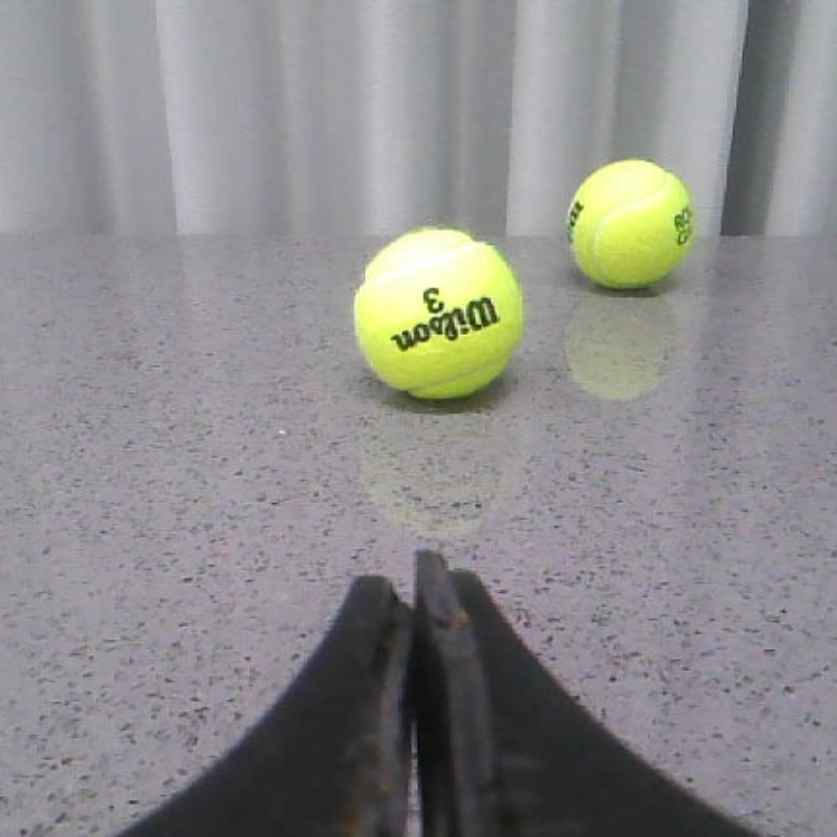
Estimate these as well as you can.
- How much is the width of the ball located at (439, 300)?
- 6.6 cm
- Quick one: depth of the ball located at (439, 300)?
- 35.6 cm
